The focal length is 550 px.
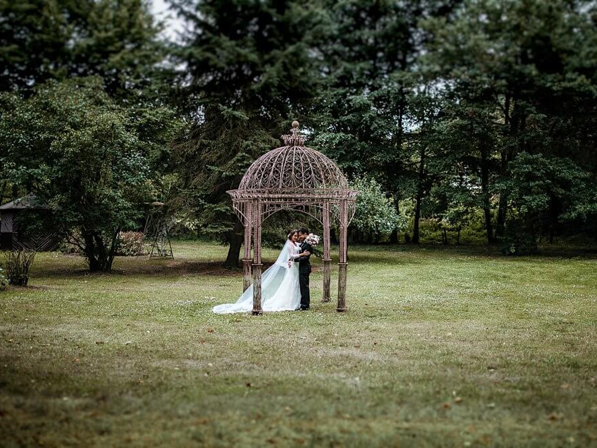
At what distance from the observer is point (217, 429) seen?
508 cm

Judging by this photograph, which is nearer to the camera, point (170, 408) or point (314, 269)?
point (170, 408)

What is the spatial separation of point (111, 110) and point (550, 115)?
42.8 ft

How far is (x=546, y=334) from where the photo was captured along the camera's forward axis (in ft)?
33.5

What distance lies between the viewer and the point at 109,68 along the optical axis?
5120 mm

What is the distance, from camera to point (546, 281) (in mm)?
18838

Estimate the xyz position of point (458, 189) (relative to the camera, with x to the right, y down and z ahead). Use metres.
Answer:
(7.92, -1.69, 27.35)

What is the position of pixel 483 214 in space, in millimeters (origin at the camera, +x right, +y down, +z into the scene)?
(12590, -638, 37664)

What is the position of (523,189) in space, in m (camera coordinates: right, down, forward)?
(9.91, -1.51, 24.44)

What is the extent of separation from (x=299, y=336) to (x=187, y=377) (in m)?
3.09

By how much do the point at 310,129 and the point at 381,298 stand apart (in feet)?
37.7

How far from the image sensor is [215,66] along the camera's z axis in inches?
212

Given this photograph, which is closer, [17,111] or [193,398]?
[193,398]

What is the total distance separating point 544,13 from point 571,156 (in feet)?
64.1

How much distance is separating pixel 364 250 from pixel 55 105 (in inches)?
967

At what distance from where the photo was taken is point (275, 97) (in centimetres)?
787

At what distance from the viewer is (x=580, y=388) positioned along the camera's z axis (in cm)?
660

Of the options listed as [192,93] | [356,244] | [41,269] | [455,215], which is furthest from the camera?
[356,244]

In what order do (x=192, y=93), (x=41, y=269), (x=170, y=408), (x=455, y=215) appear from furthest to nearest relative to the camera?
(x=455, y=215) > (x=41, y=269) > (x=192, y=93) > (x=170, y=408)

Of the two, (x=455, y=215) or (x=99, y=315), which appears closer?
(x=99, y=315)

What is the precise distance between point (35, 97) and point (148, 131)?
11821mm

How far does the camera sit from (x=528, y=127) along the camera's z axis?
18899 mm

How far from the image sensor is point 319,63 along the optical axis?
17.8 ft
